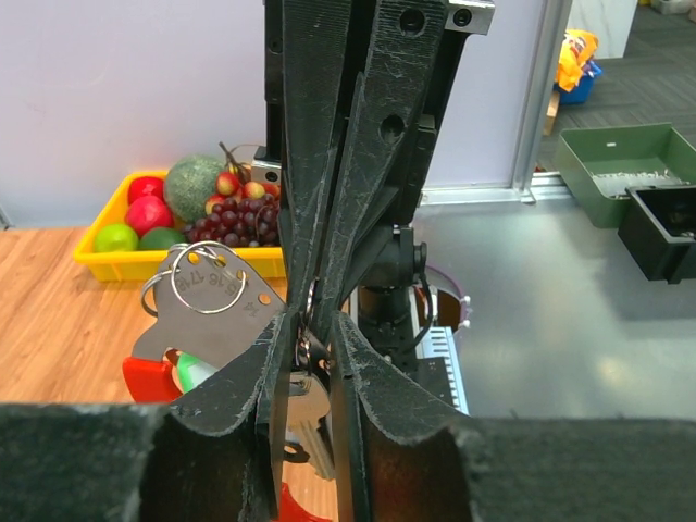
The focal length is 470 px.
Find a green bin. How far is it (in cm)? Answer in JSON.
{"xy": [618, 151], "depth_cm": 83.4}
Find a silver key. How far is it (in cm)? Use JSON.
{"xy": [310, 405], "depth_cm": 15.7}
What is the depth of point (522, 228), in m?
0.742
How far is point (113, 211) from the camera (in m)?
0.794
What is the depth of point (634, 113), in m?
2.771
